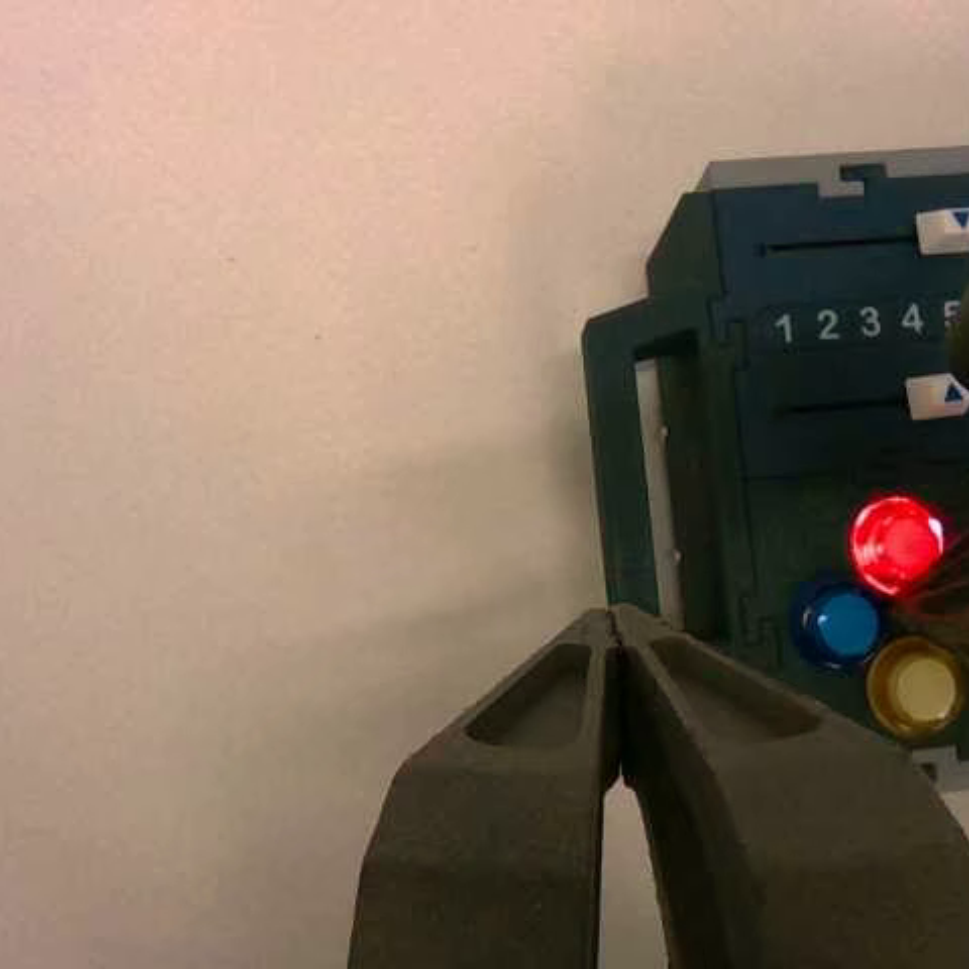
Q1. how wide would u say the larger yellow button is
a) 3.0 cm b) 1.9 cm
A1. a

